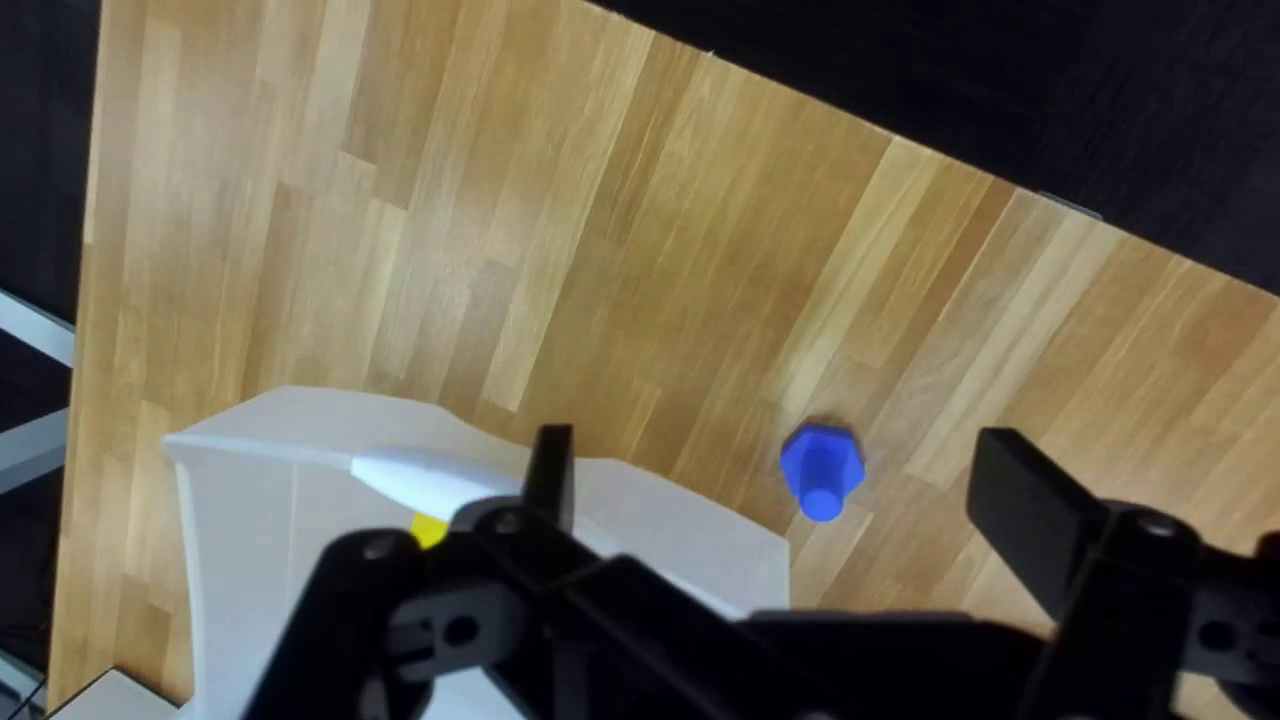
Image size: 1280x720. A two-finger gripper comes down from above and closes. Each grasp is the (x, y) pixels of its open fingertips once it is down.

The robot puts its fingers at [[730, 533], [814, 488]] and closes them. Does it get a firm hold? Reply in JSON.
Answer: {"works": false, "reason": "finger_hits_object"}

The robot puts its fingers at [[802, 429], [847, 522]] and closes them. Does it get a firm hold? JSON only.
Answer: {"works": true}

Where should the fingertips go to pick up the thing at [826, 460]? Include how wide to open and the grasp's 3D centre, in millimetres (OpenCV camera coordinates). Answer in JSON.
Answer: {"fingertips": [[749, 488], [886, 457]], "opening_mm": 79, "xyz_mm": [100, 63, 417]}

